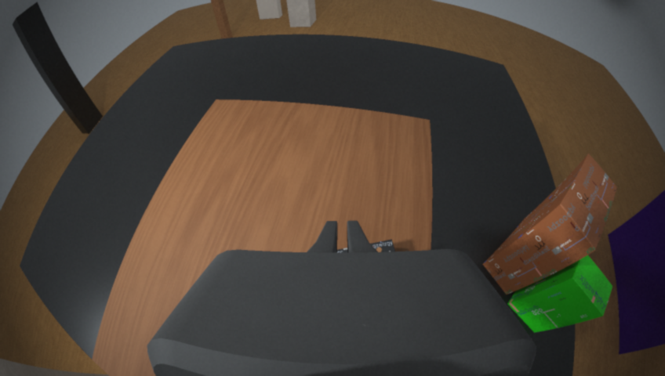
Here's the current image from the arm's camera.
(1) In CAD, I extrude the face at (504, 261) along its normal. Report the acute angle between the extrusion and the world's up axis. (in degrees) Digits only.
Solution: 90
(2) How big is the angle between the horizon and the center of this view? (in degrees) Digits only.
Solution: 57
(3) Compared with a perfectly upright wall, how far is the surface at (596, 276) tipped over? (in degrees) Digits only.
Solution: 90
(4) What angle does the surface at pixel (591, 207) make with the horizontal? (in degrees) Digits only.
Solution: 0
